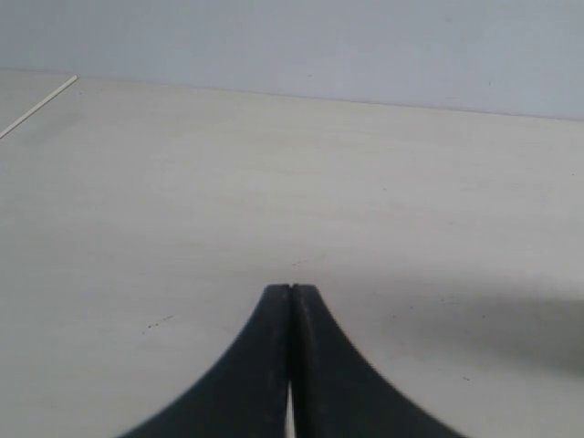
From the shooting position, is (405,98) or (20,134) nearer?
(20,134)

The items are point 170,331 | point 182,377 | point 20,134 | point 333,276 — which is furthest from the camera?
point 20,134

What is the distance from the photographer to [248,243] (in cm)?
39.6

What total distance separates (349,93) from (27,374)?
0.52m

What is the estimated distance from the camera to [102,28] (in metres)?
0.63

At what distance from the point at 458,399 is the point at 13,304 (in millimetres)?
315

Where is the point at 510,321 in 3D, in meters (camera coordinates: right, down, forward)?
(0.165, 0.092, 0.339)

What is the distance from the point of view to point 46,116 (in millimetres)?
572

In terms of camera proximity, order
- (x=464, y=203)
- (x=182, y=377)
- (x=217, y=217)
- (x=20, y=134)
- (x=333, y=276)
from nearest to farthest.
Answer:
(x=182, y=377), (x=333, y=276), (x=217, y=217), (x=464, y=203), (x=20, y=134)

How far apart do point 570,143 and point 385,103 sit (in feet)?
0.79

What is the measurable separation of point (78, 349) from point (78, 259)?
3.57 inches

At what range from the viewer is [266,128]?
1.899 ft

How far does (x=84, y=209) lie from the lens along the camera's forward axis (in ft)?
1.39

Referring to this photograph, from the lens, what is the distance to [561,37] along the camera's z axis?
1.874 ft

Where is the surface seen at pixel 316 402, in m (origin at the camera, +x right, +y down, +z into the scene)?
(0.004, 0.030, 0.067)

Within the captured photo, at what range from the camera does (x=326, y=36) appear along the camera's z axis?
23.80 inches

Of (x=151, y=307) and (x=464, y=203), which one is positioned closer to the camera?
(x=151, y=307)

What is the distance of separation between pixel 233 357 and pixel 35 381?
264 mm

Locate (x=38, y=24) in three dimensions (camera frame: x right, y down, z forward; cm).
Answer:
(-35.5, -24.7, 64.2)

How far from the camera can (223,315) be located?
1.083 ft

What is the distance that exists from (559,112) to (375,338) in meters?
0.49

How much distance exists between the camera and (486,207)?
0.46 meters

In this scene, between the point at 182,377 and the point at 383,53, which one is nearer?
the point at 182,377
